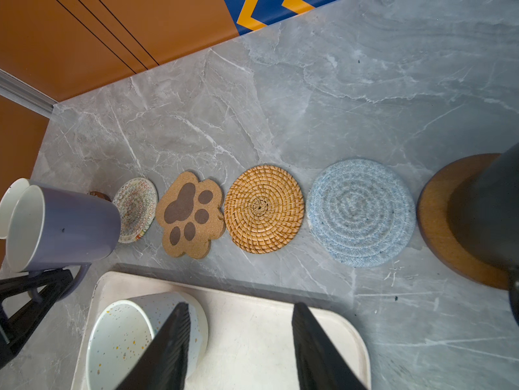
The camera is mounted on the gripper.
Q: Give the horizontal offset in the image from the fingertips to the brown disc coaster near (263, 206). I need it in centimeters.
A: Right 3 centimeters
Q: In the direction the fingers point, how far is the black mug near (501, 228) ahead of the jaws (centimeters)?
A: 5 centimeters
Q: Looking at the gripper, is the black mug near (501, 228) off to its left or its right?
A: Right
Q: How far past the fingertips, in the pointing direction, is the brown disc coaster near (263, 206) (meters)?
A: 0.18 meters
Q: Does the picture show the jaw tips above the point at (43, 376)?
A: Yes
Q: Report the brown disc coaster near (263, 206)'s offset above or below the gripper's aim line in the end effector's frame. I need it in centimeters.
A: Down 6 centimeters
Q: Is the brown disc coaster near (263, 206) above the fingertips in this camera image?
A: Yes
